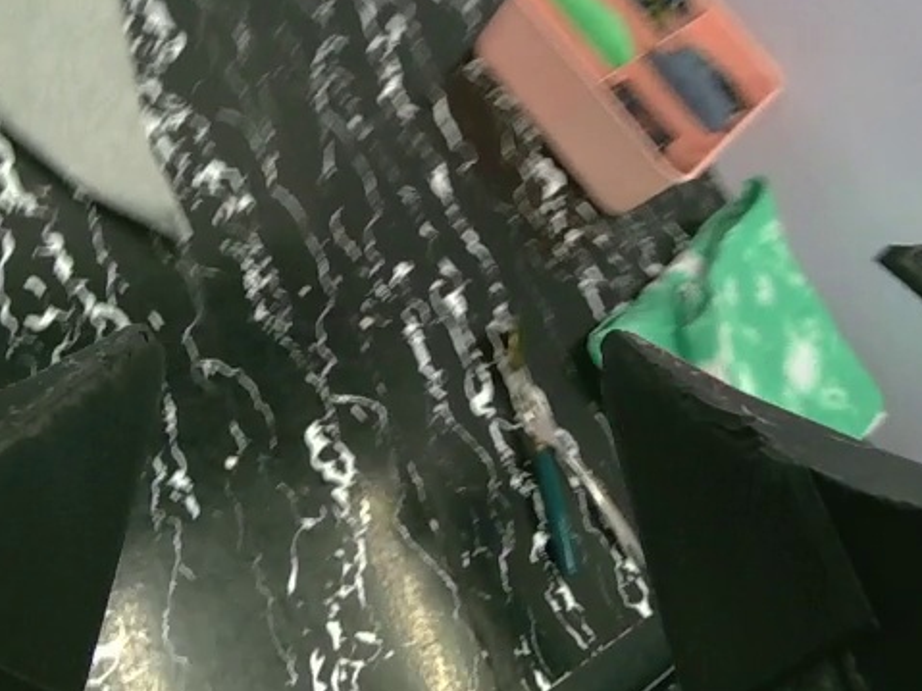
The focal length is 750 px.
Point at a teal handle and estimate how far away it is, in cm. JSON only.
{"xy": [549, 472], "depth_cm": 52.4}
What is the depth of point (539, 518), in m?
0.516
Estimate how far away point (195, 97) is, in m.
0.537
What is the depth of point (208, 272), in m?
0.480
